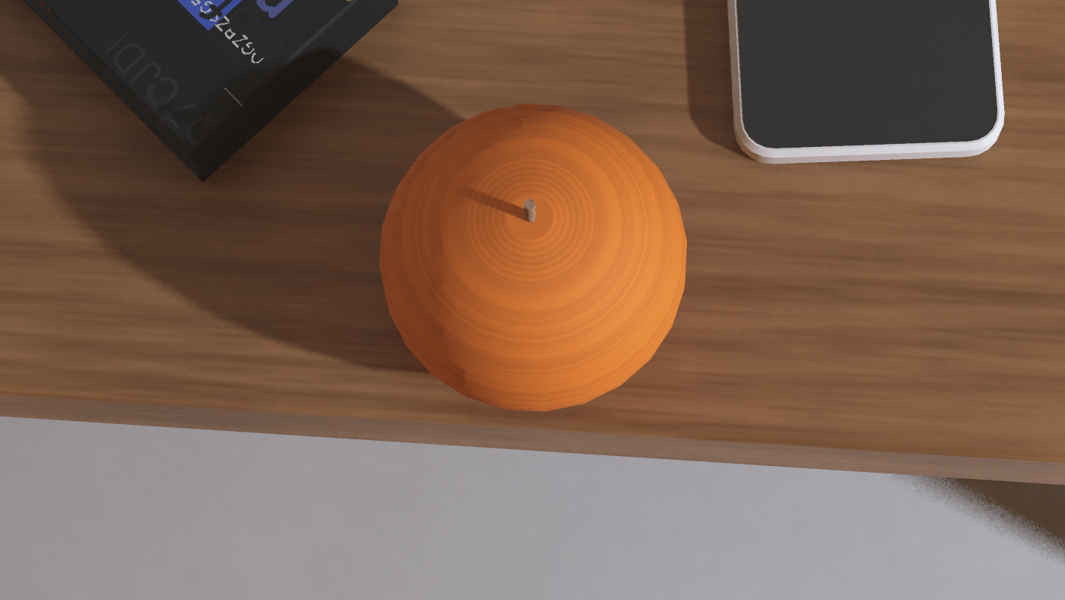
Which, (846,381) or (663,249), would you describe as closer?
(663,249)

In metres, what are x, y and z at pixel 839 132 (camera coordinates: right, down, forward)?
(0.077, -0.042, 0.724)

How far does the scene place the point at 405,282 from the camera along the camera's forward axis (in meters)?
0.670

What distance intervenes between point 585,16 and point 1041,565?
29.01 inches

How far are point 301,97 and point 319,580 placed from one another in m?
0.705

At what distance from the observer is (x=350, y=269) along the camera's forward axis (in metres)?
0.726

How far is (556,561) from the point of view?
1416mm

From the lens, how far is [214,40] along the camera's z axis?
71.5cm

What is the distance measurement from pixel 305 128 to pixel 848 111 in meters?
0.139

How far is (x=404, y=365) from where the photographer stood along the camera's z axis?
2.360 feet

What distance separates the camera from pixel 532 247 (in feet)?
2.152

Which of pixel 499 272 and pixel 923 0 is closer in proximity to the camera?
pixel 499 272

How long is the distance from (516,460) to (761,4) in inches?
28.19

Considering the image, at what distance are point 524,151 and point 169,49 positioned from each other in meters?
0.105

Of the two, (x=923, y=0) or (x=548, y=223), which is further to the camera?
(x=923, y=0)

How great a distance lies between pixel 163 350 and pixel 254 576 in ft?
2.321

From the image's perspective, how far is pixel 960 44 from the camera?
730mm

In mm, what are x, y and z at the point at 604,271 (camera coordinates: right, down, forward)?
(16, -7, 659)

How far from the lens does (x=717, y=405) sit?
71.5cm

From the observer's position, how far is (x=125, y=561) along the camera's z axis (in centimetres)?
142.0

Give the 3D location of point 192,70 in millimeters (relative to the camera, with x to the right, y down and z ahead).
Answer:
(-84, -57, 713)
